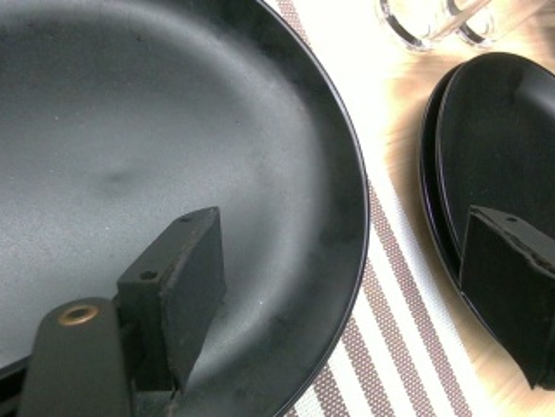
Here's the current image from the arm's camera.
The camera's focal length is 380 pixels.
(1) How much distance separates the camera from the black plate near (111, 131)?
a: 77mm
b: 236mm
c: 112mm
d: 163mm
Solution: d
(2) how far between the black plate near (111, 131) and the striped placemat near (399, 329)
a: 80mm
b: 56mm
c: 116mm
d: 167mm
Solution: d
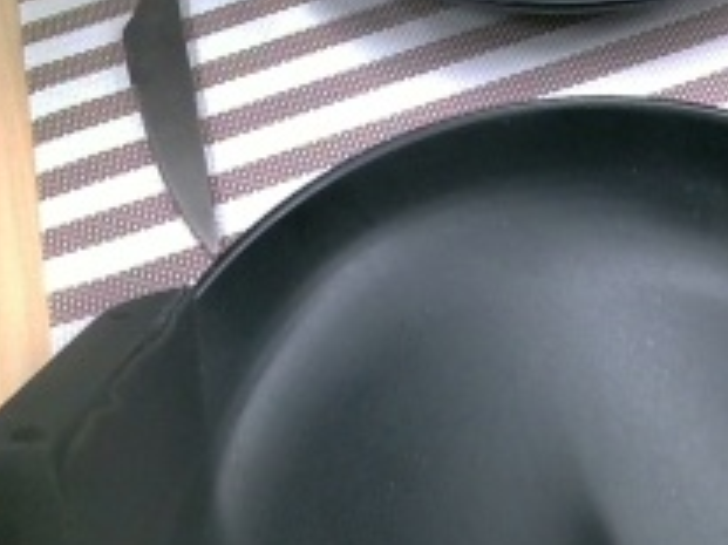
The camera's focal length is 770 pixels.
(3) How much distance separates the camera from the point at (177, 385)?
a: 142mm
b: 91mm
Solution: b
(4) how far between the point at (177, 385) and the table knife near (167, 93)
a: 109mm
b: 66mm
c: 181mm
d: 298mm
Solution: c
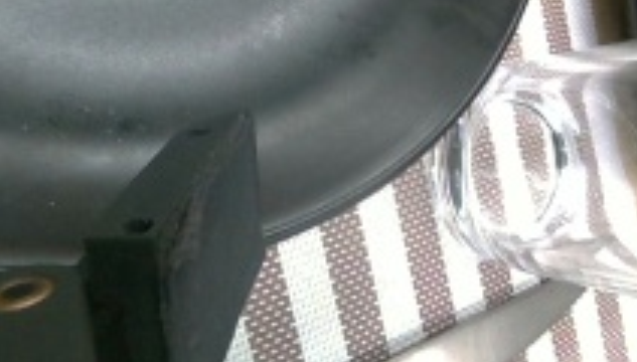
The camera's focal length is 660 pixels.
(5) How much distance separates the camera from the point at (276, 110)?
a: 136mm
b: 85mm
Solution: a
(6) how far between the point at (348, 92) and the point at (179, 303)
a: 130mm
b: 77mm
Solution: b
